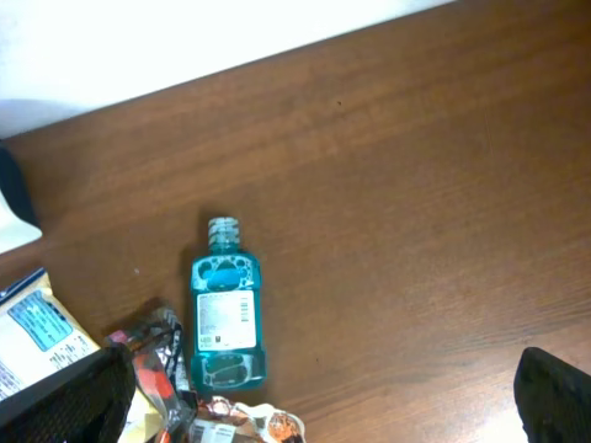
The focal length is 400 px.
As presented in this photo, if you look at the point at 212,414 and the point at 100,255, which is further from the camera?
the point at 100,255

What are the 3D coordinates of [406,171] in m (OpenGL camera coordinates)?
(0.133, 0.059, -0.466)

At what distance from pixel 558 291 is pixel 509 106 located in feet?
0.750

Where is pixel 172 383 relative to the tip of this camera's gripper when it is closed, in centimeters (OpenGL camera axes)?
(-12.8, -12.7, -31.2)

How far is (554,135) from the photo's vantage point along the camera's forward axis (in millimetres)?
464

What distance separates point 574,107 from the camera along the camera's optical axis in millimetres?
470

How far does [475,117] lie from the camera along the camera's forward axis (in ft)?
1.557

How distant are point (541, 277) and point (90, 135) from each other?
555 mm

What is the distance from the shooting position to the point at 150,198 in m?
0.478

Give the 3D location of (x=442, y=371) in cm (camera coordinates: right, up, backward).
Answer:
(15.9, -16.2, -42.0)

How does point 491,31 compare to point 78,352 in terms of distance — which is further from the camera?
point 491,31

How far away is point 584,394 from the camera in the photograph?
0.068 metres

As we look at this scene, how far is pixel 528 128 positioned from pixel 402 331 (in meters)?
0.292

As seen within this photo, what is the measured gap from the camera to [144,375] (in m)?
0.416

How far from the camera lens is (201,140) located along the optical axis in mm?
488

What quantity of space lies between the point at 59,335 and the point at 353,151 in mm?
370

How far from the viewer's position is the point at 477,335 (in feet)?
1.395

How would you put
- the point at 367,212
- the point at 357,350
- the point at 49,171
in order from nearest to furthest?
the point at 357,350
the point at 367,212
the point at 49,171

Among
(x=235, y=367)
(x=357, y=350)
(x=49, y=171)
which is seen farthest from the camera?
(x=49, y=171)

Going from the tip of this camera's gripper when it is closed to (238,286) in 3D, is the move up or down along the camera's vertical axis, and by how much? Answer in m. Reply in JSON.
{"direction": "down", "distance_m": 0.032}

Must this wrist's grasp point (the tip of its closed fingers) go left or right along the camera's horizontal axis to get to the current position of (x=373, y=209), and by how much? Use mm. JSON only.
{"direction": "right", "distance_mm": 85}

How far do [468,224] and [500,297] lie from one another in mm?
88

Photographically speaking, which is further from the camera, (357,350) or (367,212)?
(367,212)

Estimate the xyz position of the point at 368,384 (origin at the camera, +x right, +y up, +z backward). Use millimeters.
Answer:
(79, -175, -423)

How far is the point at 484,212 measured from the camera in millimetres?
451

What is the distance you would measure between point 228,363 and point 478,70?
17.84 inches

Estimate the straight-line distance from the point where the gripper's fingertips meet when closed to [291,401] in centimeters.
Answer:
36.5
